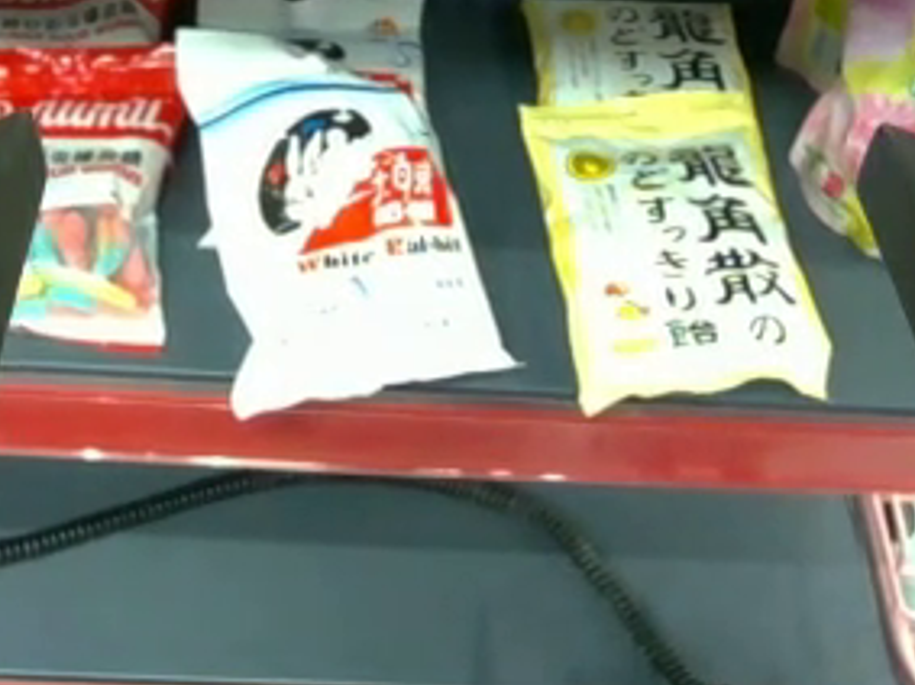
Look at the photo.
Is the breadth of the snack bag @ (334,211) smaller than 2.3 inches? no
